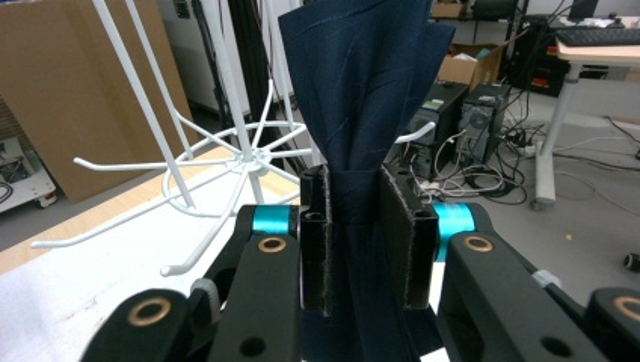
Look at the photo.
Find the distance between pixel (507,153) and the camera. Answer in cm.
about 174.1 centimetres
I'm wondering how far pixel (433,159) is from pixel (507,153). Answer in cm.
about 51.3 centimetres
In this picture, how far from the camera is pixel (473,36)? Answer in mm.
about 2713 millimetres
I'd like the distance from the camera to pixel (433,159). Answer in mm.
about 1537 millimetres
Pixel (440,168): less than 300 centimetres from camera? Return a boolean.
true
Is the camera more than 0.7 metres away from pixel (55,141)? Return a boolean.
true
